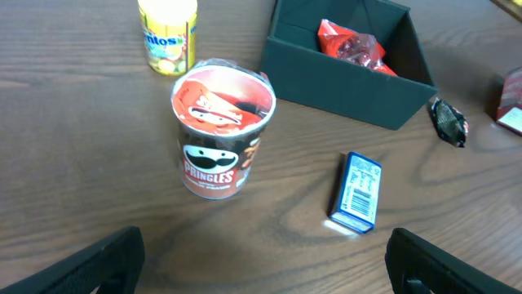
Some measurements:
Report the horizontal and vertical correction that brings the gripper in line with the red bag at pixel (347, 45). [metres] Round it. right by 0.12 / up by 0.04
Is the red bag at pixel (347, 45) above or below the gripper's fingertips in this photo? above
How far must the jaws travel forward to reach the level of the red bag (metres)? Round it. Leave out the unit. 0.32
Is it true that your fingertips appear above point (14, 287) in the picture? yes
